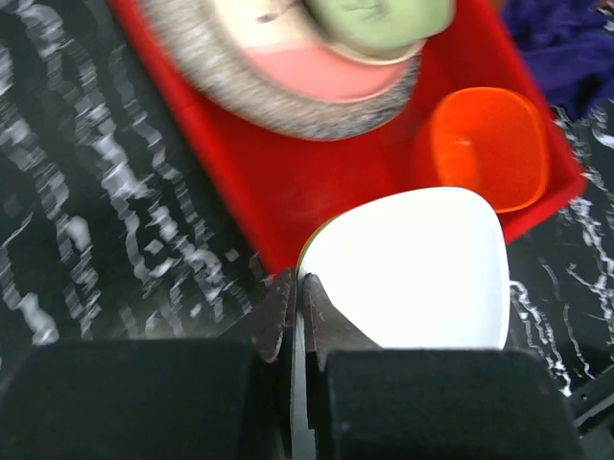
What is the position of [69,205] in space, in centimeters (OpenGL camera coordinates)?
(-20.8, 2.4, -32.2)

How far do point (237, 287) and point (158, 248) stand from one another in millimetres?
78

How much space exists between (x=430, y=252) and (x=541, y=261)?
32.0cm

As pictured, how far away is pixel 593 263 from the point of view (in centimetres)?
42.8

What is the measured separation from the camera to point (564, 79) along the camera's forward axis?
37.5 centimetres

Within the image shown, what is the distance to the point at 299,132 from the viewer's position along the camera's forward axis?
0.31m

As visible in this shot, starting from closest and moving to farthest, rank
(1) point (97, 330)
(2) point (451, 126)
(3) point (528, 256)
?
(1) point (97, 330) < (2) point (451, 126) < (3) point (528, 256)

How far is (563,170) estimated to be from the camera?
341 millimetres

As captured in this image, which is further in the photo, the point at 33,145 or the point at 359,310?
the point at 33,145

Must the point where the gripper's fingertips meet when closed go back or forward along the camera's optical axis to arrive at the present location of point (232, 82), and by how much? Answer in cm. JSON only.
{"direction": "forward", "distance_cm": 15.2}

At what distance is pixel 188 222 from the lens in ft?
1.12

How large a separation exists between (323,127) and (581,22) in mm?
314

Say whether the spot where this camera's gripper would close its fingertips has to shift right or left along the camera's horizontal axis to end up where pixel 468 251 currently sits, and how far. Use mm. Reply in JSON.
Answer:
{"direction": "right", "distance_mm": 76}

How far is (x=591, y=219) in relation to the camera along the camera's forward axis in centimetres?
43.3

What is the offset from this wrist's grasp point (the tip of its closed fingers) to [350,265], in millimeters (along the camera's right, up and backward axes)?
(19, 6, -7)

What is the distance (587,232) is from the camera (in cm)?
43.0

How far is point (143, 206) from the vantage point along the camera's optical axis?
1.098 feet

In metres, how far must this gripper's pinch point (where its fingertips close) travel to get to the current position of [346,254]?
0.02

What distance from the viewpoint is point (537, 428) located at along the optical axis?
1.17 inches

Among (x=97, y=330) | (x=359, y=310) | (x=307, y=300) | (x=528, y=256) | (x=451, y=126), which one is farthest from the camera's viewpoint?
(x=528, y=256)

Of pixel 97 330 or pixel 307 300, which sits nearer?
pixel 307 300

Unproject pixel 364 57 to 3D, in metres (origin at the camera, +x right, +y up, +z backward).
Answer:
(0.049, 0.156, -0.328)

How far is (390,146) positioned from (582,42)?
21.6cm

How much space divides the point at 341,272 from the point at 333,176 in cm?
22.6

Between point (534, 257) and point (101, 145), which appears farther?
point (534, 257)

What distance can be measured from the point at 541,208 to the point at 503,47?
150 millimetres

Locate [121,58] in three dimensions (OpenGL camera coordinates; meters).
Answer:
(-0.173, 0.162, -0.343)
